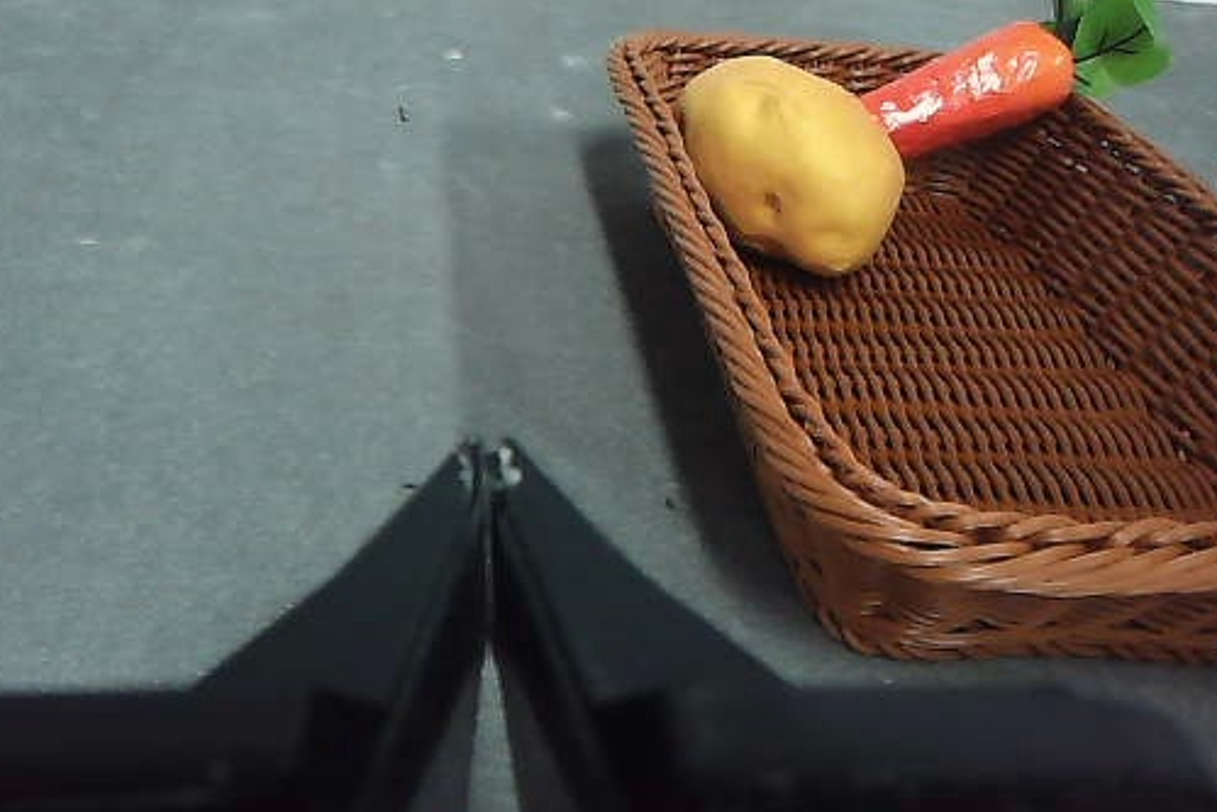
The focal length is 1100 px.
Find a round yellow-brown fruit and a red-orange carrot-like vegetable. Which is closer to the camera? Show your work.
Round yellow-brown fruit: pixel (798, 167), depth ≈ 37.4 cm
Red-orange carrot-like vegetable: pixel (1010, 74), depth ≈ 43.2 cm
Depths: 37.4 < 43.2
Closer to the camera: round yellow-brown fruit
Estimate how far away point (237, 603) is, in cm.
26.7
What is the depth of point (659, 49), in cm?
45.6
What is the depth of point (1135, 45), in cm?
43.6
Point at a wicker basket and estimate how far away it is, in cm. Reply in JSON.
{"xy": [998, 420], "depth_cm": 34.6}
